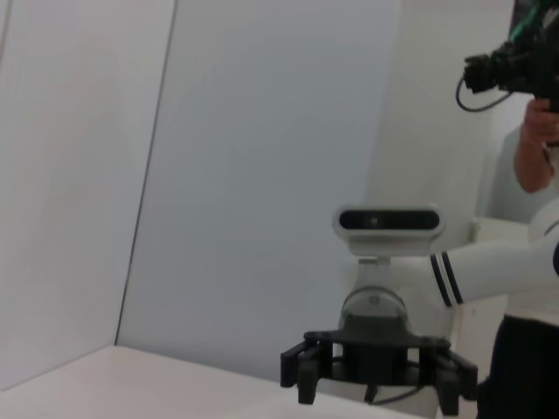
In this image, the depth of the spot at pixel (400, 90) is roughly 1.8 meters.
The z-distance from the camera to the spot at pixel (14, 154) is 0.6 meters.
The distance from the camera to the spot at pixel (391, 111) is 1.8 meters.
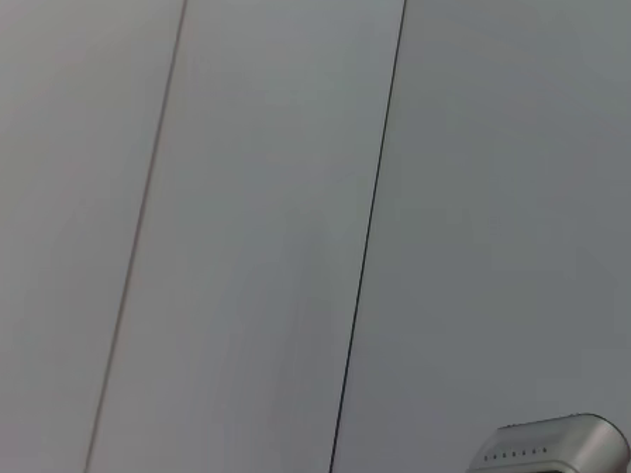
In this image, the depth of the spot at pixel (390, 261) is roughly 1.0 meters.
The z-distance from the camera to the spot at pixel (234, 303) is 0.7 meters.
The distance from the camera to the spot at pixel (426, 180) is 1.0 meters.
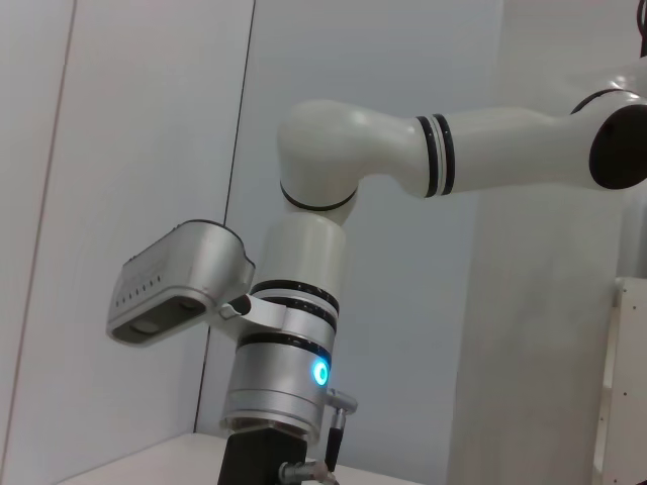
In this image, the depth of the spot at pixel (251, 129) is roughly 1.0 meters.
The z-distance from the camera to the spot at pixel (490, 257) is 1.7 meters.
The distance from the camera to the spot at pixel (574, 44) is 1.8 meters.
